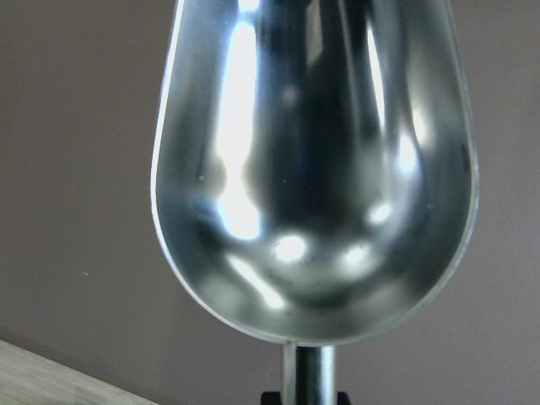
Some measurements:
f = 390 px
1. Estimate depth: the surface at (481, 391). A rough figure will do.
That's 34 centimetres.
2. From the camera's point of view, which is nearer: the surface at (120, 133) or the surface at (361, 156)?
The surface at (361, 156) is the nearer one.
3. How much more remote from the camera is the surface at (210, 369) than the surface at (243, 98)? A rough figure will do.
The surface at (210, 369) sits 22 centimetres further back.
4. Estimate the distance between the camera and the surface at (331, 156). A rough figure will do.
The depth is 14 centimetres.
5. how far between the surface at (361, 156) and the surface at (331, 156)
A rough figure will do.
About 1 centimetre, straight-line.
6. Give me the range from the camera to the surface at (42, 231). A rough figure will do.
Approximately 39 centimetres.
